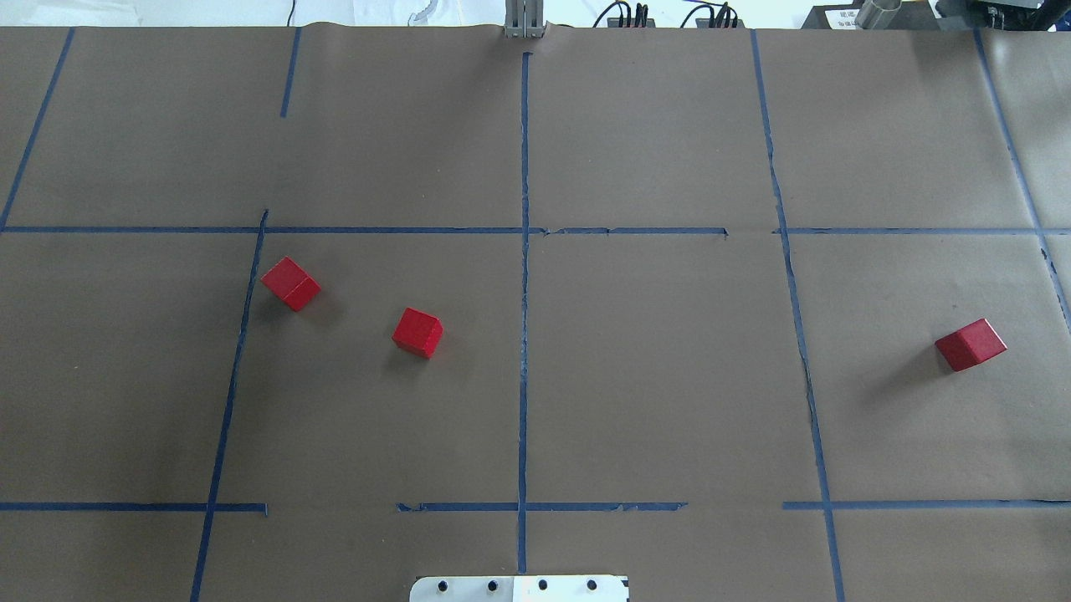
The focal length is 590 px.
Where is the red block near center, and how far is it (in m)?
(417, 332), 0.788 m
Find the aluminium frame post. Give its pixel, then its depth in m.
(523, 19), 0.989 m
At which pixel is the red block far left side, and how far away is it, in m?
(297, 288), 0.807 m
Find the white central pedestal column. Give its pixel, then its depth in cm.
(448, 588), 71.1 cm
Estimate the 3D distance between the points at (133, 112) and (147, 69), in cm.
8.7
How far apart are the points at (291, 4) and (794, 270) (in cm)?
109.7
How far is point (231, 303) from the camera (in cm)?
85.4
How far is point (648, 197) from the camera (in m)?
0.925
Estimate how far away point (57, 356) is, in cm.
82.3
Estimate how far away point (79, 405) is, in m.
0.796
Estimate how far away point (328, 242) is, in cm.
89.1
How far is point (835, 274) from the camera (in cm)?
87.7
